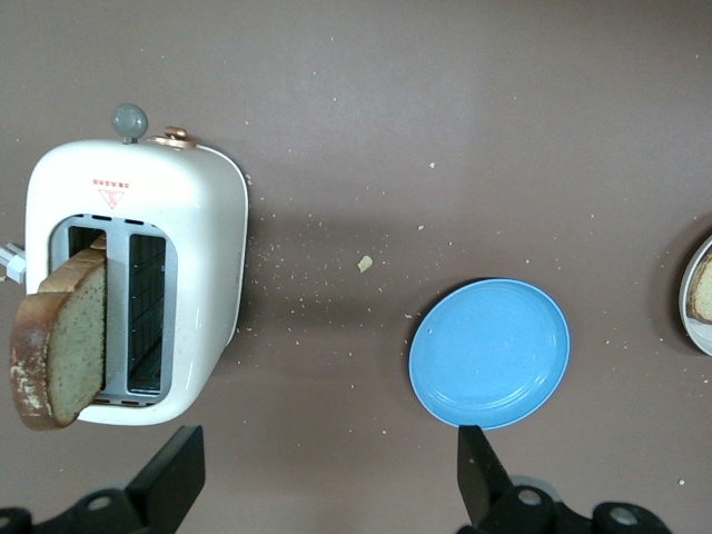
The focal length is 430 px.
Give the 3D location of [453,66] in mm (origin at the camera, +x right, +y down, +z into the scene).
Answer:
(98, -214, 447)

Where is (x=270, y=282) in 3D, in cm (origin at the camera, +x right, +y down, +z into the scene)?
(-10.0, 1.1, 48.8)

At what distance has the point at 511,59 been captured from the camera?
0.450m

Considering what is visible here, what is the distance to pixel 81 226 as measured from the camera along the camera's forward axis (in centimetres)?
30.4

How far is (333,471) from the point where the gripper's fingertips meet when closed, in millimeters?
446

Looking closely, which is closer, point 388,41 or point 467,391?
point 388,41

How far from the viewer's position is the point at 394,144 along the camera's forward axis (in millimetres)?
462

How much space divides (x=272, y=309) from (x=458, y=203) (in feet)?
0.803

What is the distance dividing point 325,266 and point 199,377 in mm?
190

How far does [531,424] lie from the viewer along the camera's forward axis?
572mm

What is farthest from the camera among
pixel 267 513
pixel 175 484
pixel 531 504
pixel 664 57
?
pixel 267 513

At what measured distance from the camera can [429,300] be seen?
51.2 centimetres

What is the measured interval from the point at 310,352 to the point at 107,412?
22.8 centimetres

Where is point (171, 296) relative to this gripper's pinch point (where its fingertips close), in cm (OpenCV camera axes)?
(-12.9, -4.4, 15.4)

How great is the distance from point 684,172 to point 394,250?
352mm

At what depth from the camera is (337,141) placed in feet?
1.494

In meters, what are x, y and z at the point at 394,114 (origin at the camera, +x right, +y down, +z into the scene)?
(0.037, -0.166, 0.453)

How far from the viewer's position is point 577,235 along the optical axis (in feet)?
1.665

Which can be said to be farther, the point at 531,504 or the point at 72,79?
the point at 72,79

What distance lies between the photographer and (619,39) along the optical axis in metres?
0.454

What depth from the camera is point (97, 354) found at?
0.320m

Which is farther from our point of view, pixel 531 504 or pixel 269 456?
pixel 269 456

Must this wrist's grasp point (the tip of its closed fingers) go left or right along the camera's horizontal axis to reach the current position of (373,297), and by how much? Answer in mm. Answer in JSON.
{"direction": "right", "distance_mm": 26}

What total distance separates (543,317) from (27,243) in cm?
51.2

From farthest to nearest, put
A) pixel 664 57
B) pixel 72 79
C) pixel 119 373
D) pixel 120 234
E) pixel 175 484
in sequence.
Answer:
pixel 664 57, pixel 72 79, pixel 119 373, pixel 120 234, pixel 175 484

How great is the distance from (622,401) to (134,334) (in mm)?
596

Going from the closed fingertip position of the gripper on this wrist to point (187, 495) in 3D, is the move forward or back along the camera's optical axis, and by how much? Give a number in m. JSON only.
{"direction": "back", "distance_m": 0.028}
